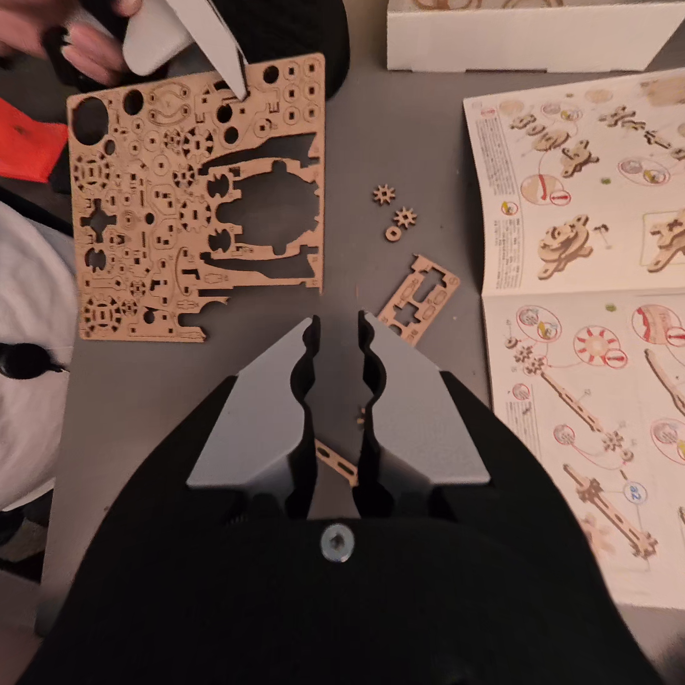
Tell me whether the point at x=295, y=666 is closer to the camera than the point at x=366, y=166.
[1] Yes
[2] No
1
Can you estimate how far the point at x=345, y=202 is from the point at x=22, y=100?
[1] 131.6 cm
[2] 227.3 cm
2
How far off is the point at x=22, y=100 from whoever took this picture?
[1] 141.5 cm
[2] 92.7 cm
1
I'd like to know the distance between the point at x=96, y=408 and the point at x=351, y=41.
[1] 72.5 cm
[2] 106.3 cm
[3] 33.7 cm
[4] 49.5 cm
3
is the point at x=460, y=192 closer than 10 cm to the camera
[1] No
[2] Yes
1
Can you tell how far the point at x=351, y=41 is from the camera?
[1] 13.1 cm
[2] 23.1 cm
2
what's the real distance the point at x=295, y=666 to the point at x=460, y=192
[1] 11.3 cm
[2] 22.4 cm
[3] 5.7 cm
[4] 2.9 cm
2
